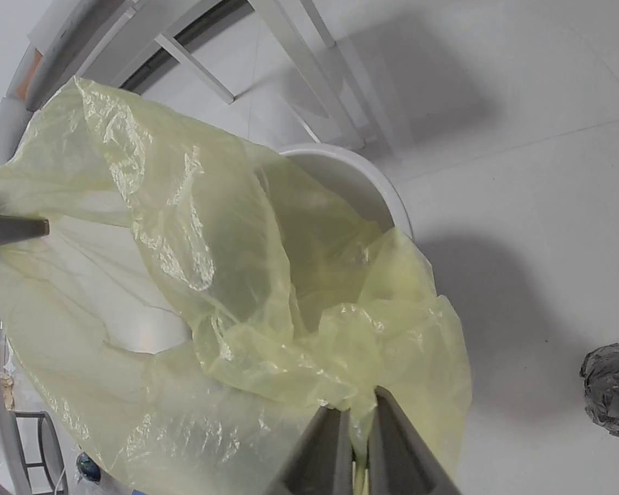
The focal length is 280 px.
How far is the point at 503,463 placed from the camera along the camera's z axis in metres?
0.26

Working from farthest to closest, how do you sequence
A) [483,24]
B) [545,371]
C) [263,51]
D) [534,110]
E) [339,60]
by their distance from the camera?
[263,51]
[339,60]
[483,24]
[534,110]
[545,371]

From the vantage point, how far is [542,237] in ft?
1.02

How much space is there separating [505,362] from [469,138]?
13.89 inches

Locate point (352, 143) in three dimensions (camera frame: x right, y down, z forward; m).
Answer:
(0.074, -0.189, 0.489)

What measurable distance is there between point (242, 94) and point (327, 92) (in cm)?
50.2

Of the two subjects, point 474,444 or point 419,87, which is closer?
point 474,444

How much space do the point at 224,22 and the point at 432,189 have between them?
131.3 cm

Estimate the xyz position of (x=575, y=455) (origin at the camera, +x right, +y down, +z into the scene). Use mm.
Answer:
(332, 281, 213)

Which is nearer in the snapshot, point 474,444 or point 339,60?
point 474,444

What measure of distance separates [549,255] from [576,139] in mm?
203

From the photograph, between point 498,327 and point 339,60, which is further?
point 339,60

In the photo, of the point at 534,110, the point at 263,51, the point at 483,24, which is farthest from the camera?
the point at 263,51

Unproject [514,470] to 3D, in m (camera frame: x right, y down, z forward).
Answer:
(0.257, 0.302, 0.251)

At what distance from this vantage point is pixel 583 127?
300mm

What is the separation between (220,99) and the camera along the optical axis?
830 millimetres

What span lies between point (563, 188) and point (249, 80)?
33.04 inches

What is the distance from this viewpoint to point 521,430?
0.26 meters

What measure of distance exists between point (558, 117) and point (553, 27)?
0.27 metres

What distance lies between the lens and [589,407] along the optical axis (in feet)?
0.58

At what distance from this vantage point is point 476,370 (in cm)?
31.9

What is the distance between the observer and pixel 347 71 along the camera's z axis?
0.58m

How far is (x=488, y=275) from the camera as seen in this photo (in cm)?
34.2
